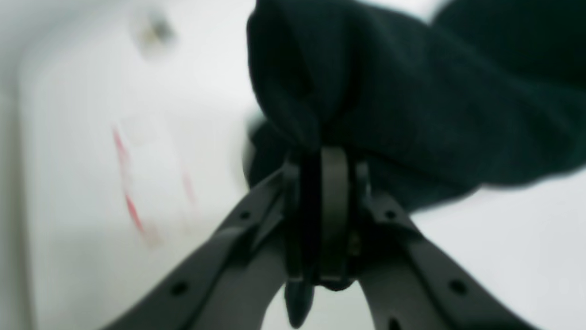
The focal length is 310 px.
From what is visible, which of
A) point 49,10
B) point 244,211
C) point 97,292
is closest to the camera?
point 244,211

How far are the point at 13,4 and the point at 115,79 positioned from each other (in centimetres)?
20.2

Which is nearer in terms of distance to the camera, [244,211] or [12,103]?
[244,211]

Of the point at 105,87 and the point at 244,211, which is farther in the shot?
the point at 105,87

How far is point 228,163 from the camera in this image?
1.188ft

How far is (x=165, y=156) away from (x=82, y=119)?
6.63 inches

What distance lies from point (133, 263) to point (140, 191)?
0.274 ft

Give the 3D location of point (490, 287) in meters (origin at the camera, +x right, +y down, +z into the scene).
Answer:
(0.162, 0.101, 0.236)

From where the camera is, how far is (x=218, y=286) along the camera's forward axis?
0.064 metres

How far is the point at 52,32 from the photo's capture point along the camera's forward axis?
56.1 centimetres

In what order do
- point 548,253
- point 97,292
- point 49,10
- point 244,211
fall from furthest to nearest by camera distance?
1. point 49,10
2. point 97,292
3. point 548,253
4. point 244,211

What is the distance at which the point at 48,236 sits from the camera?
1.389 feet

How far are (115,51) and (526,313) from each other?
0.591 meters

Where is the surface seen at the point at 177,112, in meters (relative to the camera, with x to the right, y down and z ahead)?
(-0.143, -0.064, 0.413)

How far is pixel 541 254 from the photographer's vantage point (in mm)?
231

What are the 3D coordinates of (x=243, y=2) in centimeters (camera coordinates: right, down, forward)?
(-6.4, -21.6, 43.7)

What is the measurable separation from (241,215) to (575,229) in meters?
0.283

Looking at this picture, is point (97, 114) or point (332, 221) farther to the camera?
point (97, 114)

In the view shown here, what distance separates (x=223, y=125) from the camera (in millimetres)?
382

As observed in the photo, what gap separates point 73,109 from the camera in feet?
1.589

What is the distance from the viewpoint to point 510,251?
23.9 cm

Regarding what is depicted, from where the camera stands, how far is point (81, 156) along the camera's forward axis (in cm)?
44.8

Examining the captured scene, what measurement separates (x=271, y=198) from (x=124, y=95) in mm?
435
